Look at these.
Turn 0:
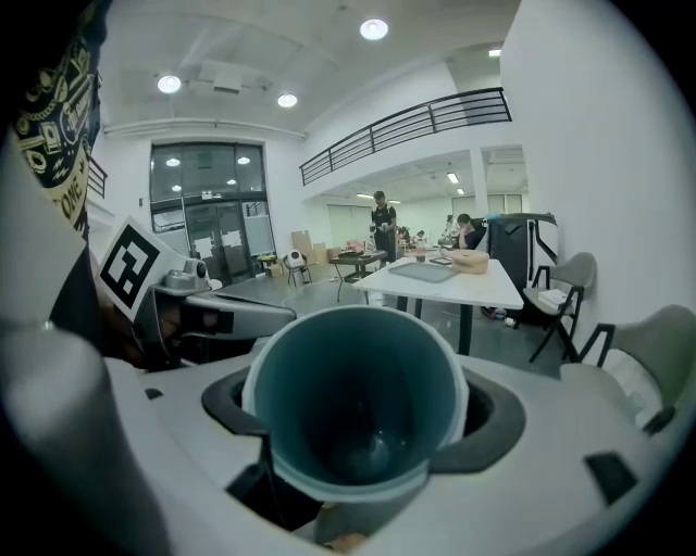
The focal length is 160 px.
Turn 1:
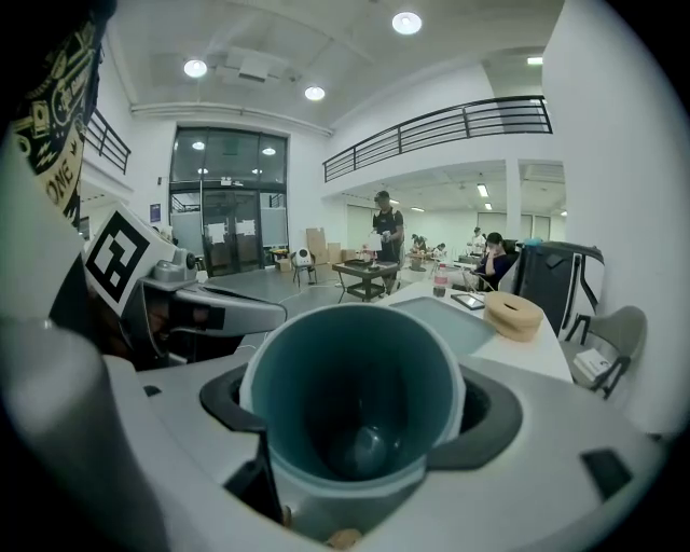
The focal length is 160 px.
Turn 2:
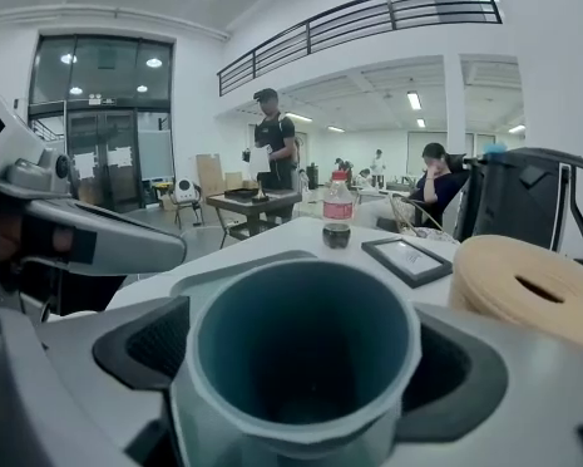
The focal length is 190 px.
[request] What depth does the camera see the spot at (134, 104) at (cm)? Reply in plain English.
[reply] That's 310 centimeters.
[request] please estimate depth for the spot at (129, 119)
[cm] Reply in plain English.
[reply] The depth is 315 centimeters.
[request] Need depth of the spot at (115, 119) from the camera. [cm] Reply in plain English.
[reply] Somewhere near 291 centimeters.
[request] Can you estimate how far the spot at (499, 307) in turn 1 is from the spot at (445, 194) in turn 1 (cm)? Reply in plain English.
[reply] Estimated: 539 centimeters.
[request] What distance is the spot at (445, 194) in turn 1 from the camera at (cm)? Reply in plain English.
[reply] It's about 440 centimeters away.
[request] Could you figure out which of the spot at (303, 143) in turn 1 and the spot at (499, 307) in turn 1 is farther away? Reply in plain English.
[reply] The spot at (303, 143) in turn 1 is more distant.
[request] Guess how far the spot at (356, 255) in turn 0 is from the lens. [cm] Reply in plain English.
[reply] Close to 217 centimeters.
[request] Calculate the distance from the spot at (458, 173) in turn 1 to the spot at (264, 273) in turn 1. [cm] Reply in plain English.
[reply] They're about 564 centimeters apart.
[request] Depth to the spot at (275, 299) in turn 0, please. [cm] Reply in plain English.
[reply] Somewhere near 292 centimeters.
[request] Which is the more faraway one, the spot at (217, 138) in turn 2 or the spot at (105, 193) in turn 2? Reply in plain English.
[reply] The spot at (217, 138) in turn 2, I'd say.
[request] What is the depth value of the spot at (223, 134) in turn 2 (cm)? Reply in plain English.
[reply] I'd say 491 centimeters.
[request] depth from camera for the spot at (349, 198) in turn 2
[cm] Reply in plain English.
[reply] 37 centimeters or so.
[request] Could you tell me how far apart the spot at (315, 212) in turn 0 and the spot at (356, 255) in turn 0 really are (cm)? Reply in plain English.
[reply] ~479 centimeters
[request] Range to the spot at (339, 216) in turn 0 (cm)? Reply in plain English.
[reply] It's about 689 centimeters away.
